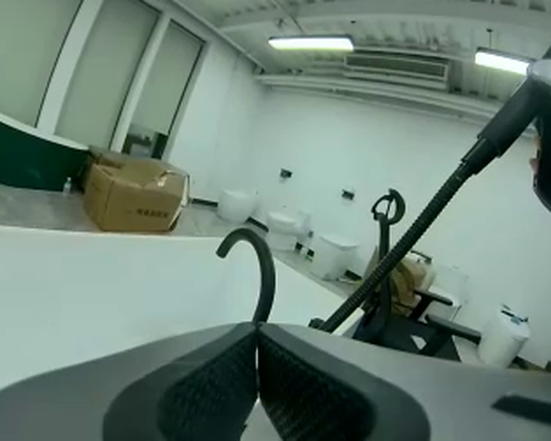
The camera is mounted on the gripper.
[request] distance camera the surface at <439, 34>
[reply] I'd say 2168 millimeters.
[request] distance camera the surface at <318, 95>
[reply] I'd say 4210 millimeters.
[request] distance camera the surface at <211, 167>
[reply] I'd say 4615 millimeters.
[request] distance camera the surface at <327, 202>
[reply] I'd say 4080 millimeters.
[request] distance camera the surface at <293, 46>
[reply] I'd say 2988 millimeters.
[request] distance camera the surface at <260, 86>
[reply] I'd say 4741 millimeters.
